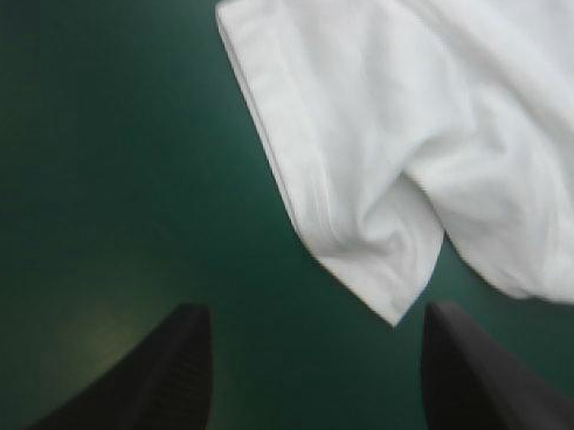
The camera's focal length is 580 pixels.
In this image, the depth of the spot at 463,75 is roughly 11 inches.
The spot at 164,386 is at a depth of 4 inches.
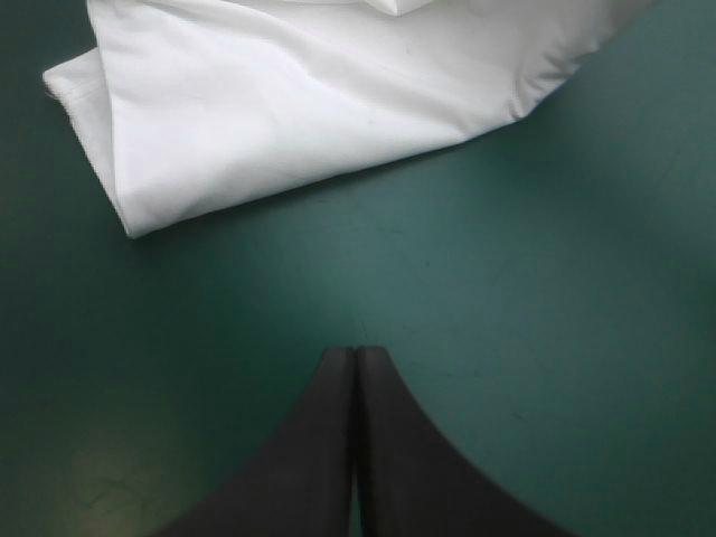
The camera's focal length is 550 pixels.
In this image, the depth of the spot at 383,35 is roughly 13 inches.
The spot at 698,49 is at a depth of 13 inches.
